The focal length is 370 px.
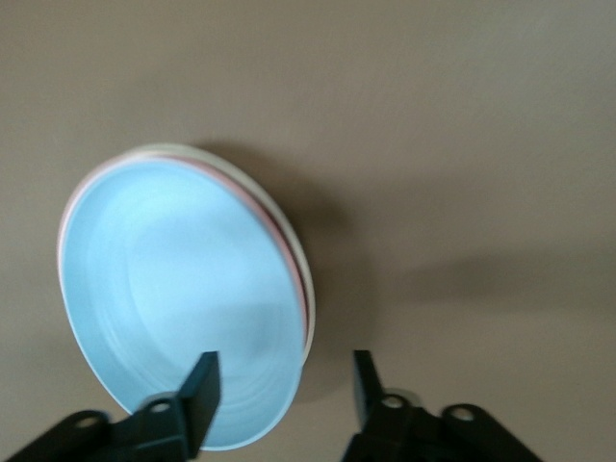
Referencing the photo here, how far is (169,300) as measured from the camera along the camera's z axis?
255 mm

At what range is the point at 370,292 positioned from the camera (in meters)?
0.231

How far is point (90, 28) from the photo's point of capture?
246mm

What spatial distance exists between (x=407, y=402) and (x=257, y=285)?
0.432ft

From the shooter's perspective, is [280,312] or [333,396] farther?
[333,396]

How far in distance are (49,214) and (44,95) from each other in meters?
0.090

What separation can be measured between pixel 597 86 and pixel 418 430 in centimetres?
17.1

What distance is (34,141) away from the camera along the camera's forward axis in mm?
283

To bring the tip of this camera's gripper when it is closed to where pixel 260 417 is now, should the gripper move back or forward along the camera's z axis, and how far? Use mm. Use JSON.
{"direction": "forward", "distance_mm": 71}

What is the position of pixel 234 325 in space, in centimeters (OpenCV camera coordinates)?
(-4.9, 6.1, 24.2)

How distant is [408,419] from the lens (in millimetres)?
106

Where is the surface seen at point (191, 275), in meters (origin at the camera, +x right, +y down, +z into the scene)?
(-0.078, 0.028, 0.243)

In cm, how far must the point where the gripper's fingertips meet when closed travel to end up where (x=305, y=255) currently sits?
8.3

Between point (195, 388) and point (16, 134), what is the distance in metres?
0.280

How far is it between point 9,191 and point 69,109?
10.2cm

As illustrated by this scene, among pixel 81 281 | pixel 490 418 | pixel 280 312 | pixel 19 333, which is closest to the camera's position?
pixel 490 418

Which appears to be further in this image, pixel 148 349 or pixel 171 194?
pixel 148 349

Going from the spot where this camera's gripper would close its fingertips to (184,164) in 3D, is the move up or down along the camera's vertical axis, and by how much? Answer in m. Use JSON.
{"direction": "up", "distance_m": 0.099}

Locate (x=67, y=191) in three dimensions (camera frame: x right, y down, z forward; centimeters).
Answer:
(-18.6, -3.2, 28.3)

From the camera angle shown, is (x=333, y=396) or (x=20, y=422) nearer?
(x=333, y=396)

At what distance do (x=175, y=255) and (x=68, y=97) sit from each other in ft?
0.462

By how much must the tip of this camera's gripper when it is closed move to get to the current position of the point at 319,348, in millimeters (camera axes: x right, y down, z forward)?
(17, 18, 86)

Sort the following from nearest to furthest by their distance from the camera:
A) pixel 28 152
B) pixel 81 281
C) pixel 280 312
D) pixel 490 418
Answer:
1. pixel 490 418
2. pixel 280 312
3. pixel 81 281
4. pixel 28 152

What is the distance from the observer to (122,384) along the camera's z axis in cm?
26.1

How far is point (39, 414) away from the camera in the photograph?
0.369m

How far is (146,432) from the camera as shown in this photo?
10.1 centimetres

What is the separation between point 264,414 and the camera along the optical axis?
0.233 metres
